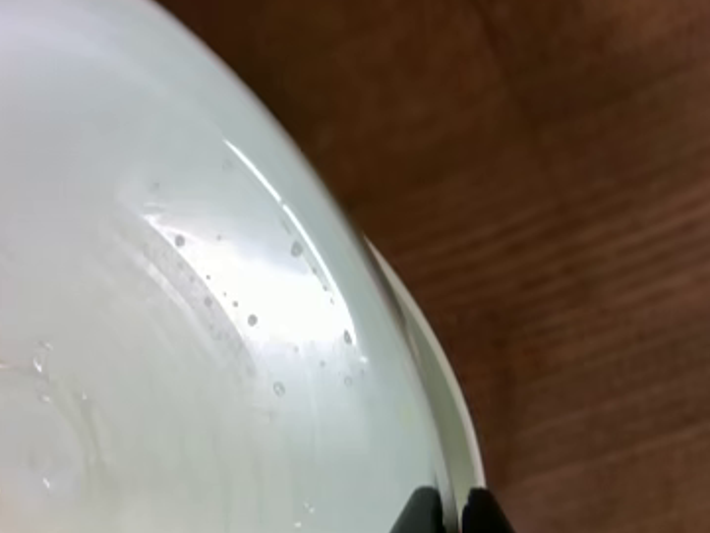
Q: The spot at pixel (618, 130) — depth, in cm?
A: approximately 11.9 cm
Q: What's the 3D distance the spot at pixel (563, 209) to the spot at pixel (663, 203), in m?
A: approximately 0.020 m
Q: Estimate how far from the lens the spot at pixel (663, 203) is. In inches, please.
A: approximately 4.7 in
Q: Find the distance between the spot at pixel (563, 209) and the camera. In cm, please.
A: approximately 12.5 cm
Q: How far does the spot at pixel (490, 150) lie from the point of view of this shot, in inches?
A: approximately 5.0 in
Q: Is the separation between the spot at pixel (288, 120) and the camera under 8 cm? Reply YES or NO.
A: NO
